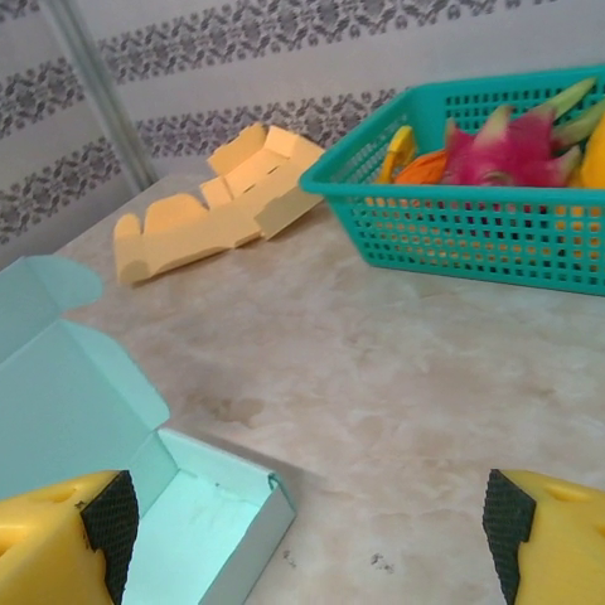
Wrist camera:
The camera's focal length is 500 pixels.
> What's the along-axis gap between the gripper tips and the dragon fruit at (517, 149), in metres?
0.351
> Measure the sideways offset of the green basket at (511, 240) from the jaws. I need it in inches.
right by 6.0
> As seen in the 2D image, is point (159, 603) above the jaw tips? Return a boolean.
false
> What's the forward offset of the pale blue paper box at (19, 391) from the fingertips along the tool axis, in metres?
0.150
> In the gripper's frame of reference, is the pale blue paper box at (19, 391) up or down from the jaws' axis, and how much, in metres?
down by 0.082
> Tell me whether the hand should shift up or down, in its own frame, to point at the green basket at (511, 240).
down
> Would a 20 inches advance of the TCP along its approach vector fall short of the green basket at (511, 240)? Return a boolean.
false
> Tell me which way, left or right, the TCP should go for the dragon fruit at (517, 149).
right
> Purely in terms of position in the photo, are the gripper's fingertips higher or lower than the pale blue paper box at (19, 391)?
lower
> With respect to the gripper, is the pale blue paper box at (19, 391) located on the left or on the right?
left
